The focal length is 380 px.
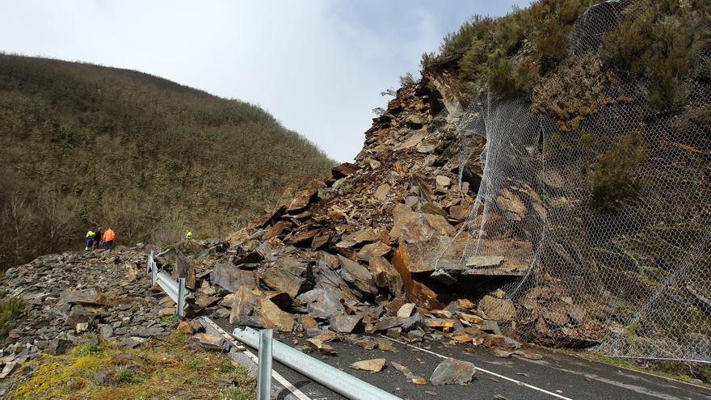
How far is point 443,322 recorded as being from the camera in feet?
23.5

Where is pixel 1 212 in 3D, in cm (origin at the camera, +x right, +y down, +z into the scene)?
(-2178, 75, 2333)

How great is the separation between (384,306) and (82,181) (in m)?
31.8

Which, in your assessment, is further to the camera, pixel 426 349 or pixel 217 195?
pixel 217 195

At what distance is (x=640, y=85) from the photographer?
819 centimetres

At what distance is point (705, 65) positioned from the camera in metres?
7.62

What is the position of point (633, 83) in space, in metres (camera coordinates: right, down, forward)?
(6.11, -2.56, 8.34)

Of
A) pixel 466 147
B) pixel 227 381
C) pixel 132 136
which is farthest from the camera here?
pixel 132 136

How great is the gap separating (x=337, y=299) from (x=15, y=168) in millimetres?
32893

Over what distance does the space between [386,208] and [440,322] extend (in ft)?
15.7

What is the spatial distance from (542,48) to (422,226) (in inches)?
227

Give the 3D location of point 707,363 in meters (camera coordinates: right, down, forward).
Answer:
(5.31, 2.46, 5.73)

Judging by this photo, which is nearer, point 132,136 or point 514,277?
point 514,277

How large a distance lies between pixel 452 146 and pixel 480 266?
5.61 meters

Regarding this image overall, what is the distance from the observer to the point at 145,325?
5.88 m

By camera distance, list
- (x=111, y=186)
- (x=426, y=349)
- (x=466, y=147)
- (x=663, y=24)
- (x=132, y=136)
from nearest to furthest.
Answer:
(x=426, y=349) → (x=663, y=24) → (x=466, y=147) → (x=111, y=186) → (x=132, y=136)

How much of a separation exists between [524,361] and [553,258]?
2.76 metres

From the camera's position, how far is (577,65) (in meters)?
9.46

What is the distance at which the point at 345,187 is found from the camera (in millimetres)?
14320

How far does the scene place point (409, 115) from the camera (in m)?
17.1

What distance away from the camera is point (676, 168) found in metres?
7.17

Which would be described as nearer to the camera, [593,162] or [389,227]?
[593,162]

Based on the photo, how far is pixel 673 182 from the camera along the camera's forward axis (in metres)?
7.14
